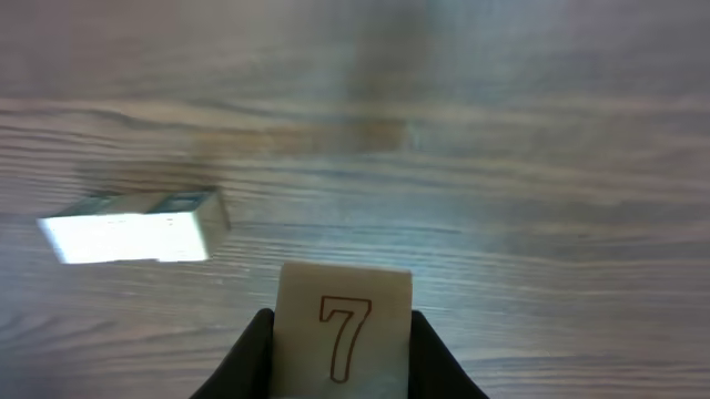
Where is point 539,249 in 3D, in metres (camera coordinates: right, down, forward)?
(0.108, 0.030, 0.205)

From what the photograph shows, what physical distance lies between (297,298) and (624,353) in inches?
9.86

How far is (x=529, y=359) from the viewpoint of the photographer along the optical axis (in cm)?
24.0

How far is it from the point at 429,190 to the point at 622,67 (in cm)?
10.4

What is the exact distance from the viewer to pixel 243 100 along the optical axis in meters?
0.189

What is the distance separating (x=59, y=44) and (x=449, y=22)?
0.656 ft

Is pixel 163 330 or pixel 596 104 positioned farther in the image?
pixel 163 330

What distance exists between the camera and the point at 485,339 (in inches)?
9.35

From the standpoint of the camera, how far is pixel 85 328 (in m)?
0.280

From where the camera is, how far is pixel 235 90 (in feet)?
0.613

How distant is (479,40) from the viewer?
0.538 ft

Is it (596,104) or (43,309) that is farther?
(43,309)

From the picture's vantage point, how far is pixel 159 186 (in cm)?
21.7

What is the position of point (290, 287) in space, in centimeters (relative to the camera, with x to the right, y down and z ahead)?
(-1.4, 2.0, 8.2)

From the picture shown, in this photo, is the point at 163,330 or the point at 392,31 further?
the point at 163,330

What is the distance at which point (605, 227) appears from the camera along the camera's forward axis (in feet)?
0.640

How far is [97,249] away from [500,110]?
0.761 feet
